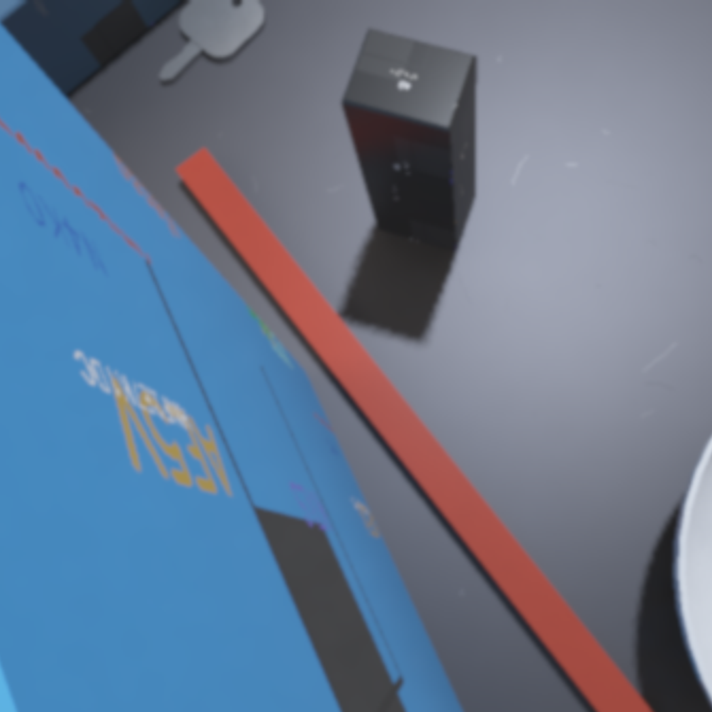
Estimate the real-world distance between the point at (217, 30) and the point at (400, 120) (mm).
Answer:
136
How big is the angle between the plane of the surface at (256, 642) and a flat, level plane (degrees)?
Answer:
90
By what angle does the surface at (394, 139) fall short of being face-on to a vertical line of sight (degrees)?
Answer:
90
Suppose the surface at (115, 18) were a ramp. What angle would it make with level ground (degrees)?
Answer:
90
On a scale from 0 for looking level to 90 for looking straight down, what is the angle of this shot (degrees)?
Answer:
74
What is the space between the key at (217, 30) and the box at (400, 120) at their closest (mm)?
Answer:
76
